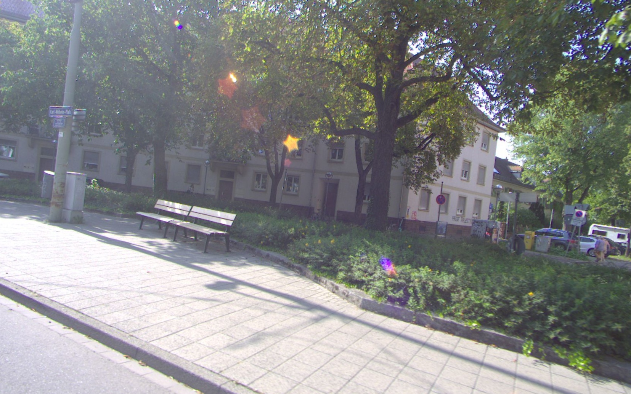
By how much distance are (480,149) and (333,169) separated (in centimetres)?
1381

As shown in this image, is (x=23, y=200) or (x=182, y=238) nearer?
(x=182, y=238)

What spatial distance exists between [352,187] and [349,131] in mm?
17706

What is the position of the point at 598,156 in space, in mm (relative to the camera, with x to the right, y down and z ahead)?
(26926, -3697, 35393)

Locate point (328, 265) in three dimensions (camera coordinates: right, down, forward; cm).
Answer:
(22, 117, 658)

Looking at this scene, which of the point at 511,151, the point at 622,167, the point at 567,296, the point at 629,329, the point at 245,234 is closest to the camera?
the point at 629,329

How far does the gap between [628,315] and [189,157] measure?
113ft

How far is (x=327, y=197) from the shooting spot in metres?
28.6

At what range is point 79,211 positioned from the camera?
10.4 metres

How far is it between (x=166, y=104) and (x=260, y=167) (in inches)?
637

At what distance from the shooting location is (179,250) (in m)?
8.09

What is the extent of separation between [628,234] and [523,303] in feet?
159

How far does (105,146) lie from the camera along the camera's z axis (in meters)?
34.1

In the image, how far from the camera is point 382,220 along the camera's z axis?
40.4ft

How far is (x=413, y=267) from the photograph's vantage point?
225 inches

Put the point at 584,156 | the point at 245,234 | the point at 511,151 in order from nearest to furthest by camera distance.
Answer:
the point at 245,234
the point at 584,156
the point at 511,151

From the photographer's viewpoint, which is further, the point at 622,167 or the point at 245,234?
the point at 622,167

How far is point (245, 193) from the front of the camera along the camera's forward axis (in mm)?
33723

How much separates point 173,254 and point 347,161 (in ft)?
79.2

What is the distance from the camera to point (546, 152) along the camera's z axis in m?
39.0

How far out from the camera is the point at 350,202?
1200 inches

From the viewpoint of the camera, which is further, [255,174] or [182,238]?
[255,174]

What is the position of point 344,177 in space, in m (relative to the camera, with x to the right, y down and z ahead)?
(2.34, -1.49, 30.87)
